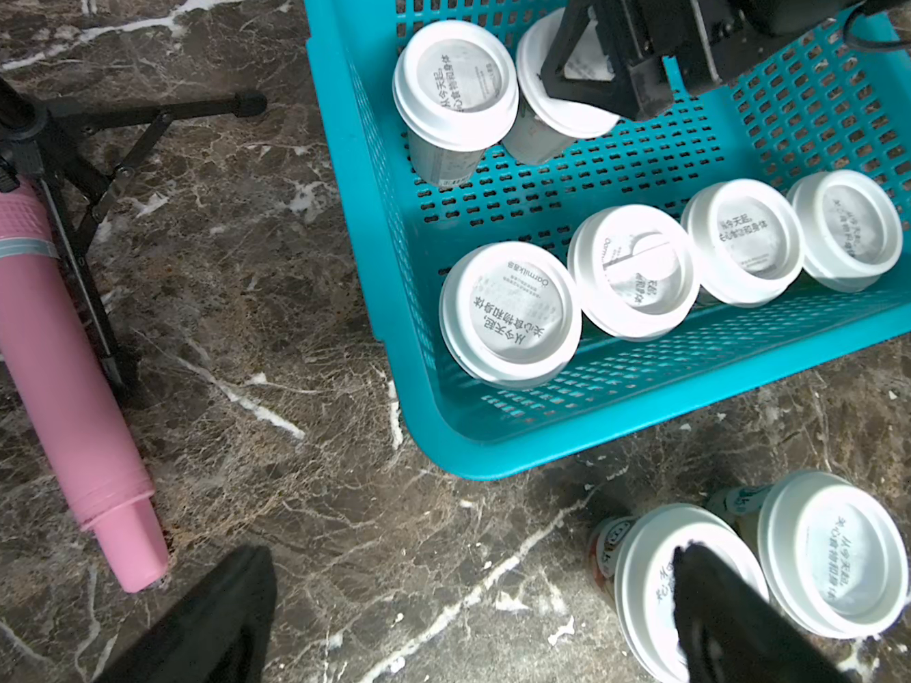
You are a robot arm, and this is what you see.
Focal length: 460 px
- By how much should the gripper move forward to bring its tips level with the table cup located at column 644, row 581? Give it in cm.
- 6.8 centimetres along the approach axis.
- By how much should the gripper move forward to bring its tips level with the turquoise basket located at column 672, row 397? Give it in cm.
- 9.9 centimetres along the approach axis.
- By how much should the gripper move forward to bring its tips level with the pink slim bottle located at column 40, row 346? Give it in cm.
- 13.0 centimetres along the approach axis.
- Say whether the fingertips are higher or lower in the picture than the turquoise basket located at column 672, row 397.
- In the picture, the fingertips appear lower than the turquoise basket located at column 672, row 397.
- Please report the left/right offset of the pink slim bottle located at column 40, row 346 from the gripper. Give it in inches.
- Roughly 8.3 inches to the left.
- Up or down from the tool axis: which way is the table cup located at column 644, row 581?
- To aim directly at the table cup located at column 644, row 581, the end effector must shift, in its own frame, down.
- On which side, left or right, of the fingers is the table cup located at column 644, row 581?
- Looks like right.
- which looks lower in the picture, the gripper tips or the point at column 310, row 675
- The point at column 310, row 675 is lower in the picture.
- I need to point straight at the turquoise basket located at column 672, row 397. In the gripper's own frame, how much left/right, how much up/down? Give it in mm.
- It's 87 millimetres to the right and 35 millimetres down.
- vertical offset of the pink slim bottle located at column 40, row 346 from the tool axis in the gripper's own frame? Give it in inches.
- Move 1.2 inches down.
